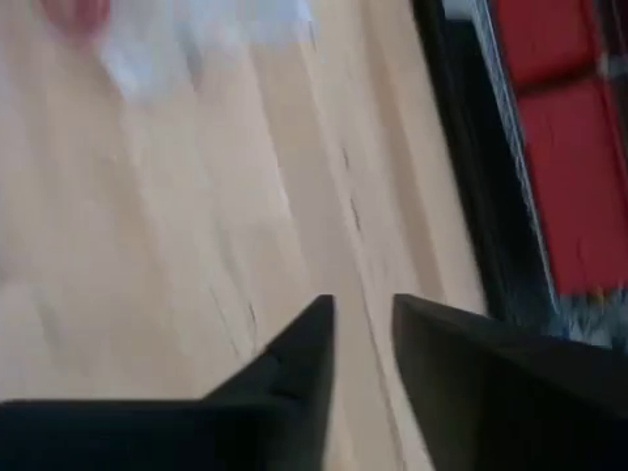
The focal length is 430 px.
**What is the distance between the surface at <470, 369> and the surface at <168, 246>, measured point to point, in centimetres? No need to be exact. Answer in JSON.**
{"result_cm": 19}

**What is the distance between the surface at <25, 268> and the surface at <571, 83>, measured point to point, in centimetres? No need to be exact. Answer in JSON.**
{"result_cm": 126}

**What is the distance between the surface at <398, 232> and the surface at <421, 119>, measured point to point, in centimetres? No need to be exact. Answer in JSON.**
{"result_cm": 11}

**Can you tell how far the surface at <168, 246> is from the camera, in centimetres? No need to be exact. Answer in JSON.**
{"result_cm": 23}

